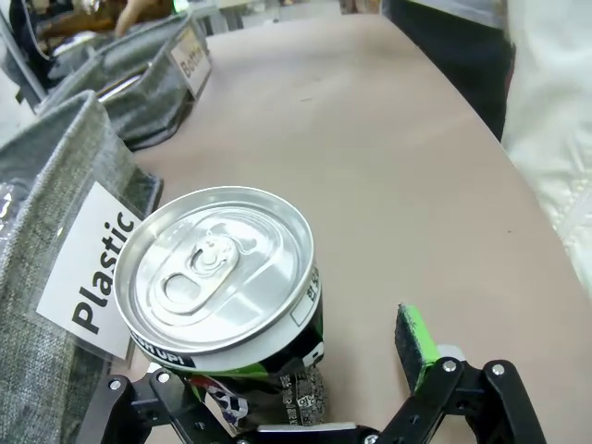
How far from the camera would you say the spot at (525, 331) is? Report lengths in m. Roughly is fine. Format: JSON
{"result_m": 0.18}
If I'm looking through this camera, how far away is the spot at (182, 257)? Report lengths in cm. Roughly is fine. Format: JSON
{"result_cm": 9}
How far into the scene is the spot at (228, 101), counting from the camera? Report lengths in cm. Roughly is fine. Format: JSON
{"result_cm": 41}
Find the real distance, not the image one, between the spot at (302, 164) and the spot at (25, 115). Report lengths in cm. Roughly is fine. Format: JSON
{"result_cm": 64}
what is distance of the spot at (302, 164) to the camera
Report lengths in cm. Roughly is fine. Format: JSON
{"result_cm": 31}
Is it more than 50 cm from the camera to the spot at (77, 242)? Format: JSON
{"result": false}
